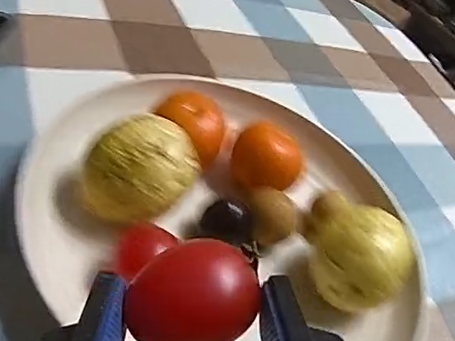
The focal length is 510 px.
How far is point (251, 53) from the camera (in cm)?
45.0
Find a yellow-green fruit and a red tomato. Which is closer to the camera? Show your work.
Yellow-green fruit: at (139, 165), depth ≈ 23.2 cm
Red tomato: at (194, 300), depth ≈ 12.1 cm
Compare the depths: 12.1 < 23.2
Closer to the camera: red tomato
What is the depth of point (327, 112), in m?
0.422
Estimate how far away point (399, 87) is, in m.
0.514
